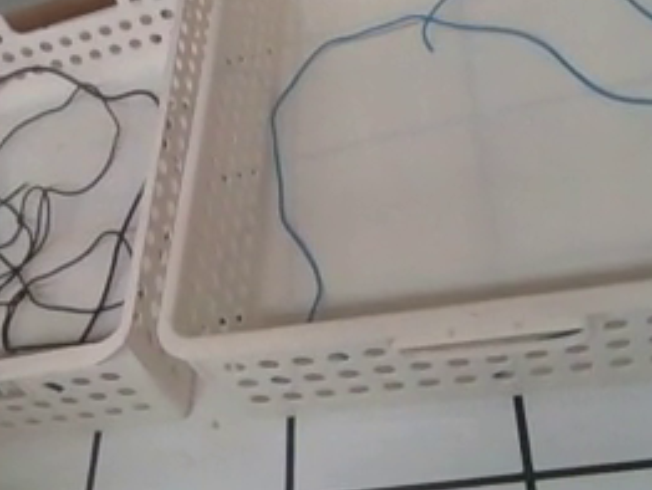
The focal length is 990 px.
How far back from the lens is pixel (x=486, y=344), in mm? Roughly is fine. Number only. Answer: 384
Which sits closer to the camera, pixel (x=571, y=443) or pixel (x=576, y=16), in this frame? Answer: pixel (x=571, y=443)
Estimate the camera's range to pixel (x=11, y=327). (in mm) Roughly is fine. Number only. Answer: 532
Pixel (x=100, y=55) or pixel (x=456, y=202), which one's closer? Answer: pixel (x=456, y=202)
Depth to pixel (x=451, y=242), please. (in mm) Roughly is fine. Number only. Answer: 481
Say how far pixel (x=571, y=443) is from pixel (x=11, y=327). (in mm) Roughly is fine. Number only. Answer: 301
